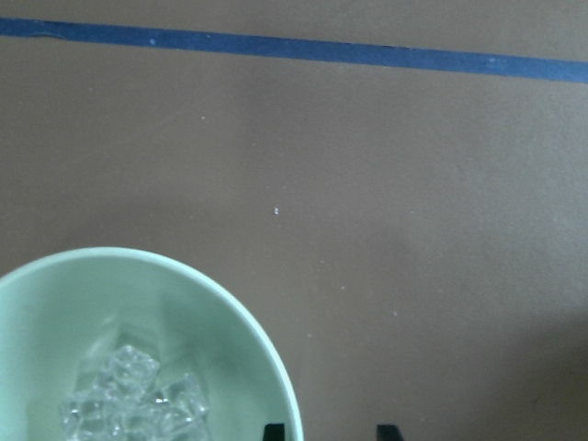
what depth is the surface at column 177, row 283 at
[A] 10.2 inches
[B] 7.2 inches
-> B
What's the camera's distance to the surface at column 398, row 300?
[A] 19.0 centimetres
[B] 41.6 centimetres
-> A
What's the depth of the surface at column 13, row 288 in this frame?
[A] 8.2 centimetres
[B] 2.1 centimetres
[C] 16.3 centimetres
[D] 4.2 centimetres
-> C
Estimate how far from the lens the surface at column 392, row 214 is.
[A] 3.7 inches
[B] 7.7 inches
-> B
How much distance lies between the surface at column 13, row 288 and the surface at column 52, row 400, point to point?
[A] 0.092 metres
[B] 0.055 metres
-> B
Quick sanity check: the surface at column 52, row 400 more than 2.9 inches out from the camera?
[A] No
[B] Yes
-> B
